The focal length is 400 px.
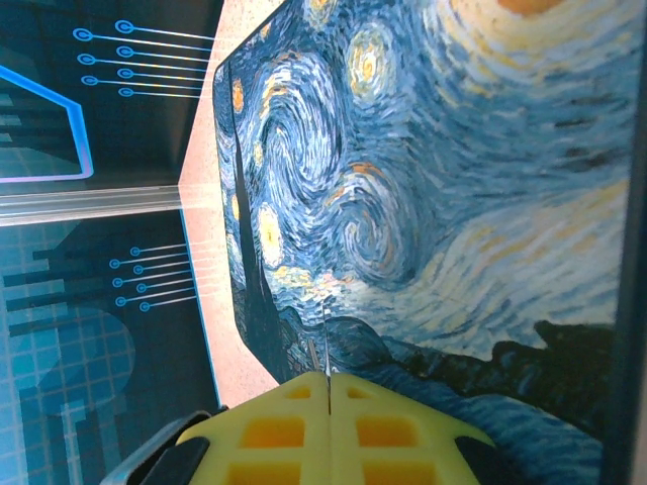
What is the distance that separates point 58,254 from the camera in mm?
707

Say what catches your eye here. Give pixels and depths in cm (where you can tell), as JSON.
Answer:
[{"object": "key", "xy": [327, 349], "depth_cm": 11.2}, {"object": "box lid", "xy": [435, 182]}]

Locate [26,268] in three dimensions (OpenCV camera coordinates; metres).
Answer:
(-0.519, 0.038, 0.681)

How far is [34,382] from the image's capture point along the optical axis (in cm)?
64.7

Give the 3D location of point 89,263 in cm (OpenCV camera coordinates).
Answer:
(-43.5, 3.1, 72.5)

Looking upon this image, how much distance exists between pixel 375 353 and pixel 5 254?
0.809 metres

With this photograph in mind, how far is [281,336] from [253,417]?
70 mm

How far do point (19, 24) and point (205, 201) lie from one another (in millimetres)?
267

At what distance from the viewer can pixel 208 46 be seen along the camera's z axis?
458 mm

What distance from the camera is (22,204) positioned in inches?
26.83

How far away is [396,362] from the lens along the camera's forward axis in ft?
0.277

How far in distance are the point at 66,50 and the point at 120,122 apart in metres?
0.146

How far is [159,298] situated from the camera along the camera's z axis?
0.763 meters

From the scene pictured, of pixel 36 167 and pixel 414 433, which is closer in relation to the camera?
pixel 414 433

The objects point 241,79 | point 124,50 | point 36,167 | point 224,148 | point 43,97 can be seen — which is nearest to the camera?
point 241,79

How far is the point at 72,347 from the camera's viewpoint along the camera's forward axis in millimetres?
682

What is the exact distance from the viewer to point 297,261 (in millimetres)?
121

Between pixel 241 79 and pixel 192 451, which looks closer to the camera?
pixel 192 451
